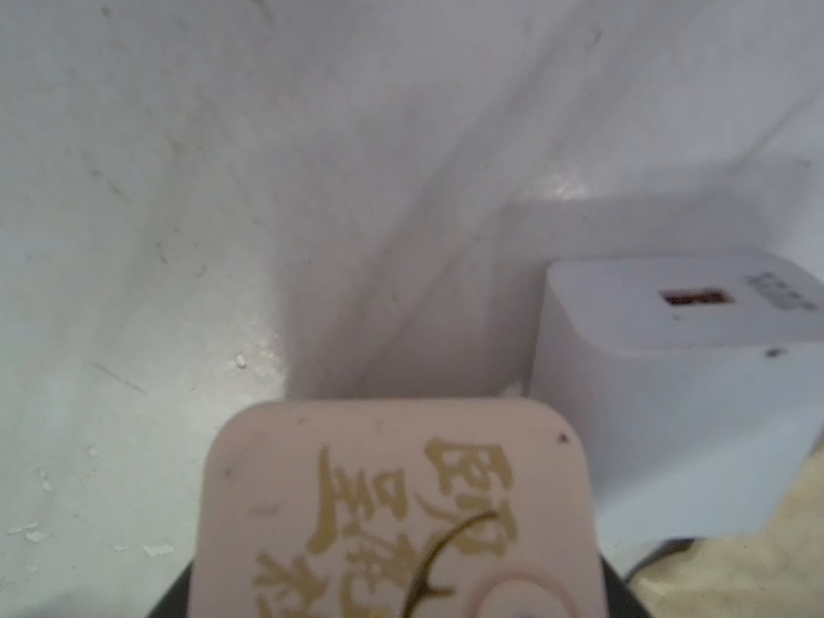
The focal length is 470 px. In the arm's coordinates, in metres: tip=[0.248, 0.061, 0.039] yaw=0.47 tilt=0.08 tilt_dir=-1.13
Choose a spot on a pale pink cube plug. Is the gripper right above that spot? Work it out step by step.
Pale pink cube plug: pixel (397, 555)
Where the gripper would land: (396, 432)
Gap right in the image: about 0.000 m
Gap up in the image: about 0.035 m (measured in the arm's xy plane; from this camera angle, the point appears below the landing spot)
Image right, in the arm's axes = (cos(yaw), sin(yaw)) = (cos(0.47), sin(0.47)) = (0.892, 0.453)
Image up, in the arm's axes = (-sin(yaw), cos(yaw)) = (-0.453, 0.892)
Move = gap right * image right + gap up * image up = 0.000 * (0.892, 0.453) + 0.035 * (-0.453, 0.892) = (-0.016, 0.031) m
Target = tip + move = (0.248, 0.061) + (-0.016, 0.031) = (0.232, 0.092) m
Distance to move = sqrt((-0.016)^2 + 0.031^2) = 0.035 m
Lined up (within 0.02 m)? 0.035 >= 0.02, so no
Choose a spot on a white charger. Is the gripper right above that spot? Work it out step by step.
White charger: pixel (685, 392)
Where the gripper would land: (396, 432)
Gap right in the image: about 0.049 m
Gap up in the image: about 0.038 m
Image right, in the arm's axes = (cos(yaw), sin(yaw)) = (cos(0.47), sin(0.47)) = (0.892, 0.453)
Image up, in the arm's axes = (-sin(yaw), cos(yaw)) = (-0.453, 0.892)
Move = gap right * image right + gap up * image up = 0.049 * (0.892, 0.453) + 0.038 * (-0.453, 0.892) = (0.026, 0.056) m
Target = tip + move = (0.248, 0.061) + (0.026, 0.056) = (0.274, 0.117) m
Distance to move = sqrt(0.026^2 + 0.056^2) = 0.062 m
Lined up (within 0.02 m)? 0.062 >= 0.02, so no
